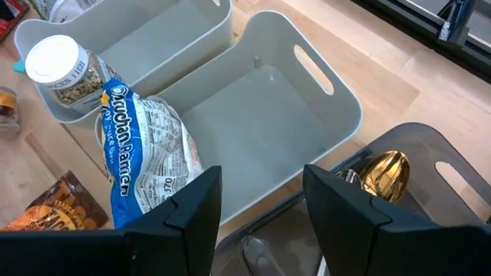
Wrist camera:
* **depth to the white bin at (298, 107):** 28.0 cm
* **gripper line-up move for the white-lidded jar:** left 15.6 cm / up 3.7 cm
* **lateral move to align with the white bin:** right 5.1 cm
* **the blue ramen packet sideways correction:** left 8.1 cm
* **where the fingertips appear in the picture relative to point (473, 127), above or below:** below
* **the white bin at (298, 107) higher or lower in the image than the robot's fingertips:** higher
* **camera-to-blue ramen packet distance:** 16.6 cm
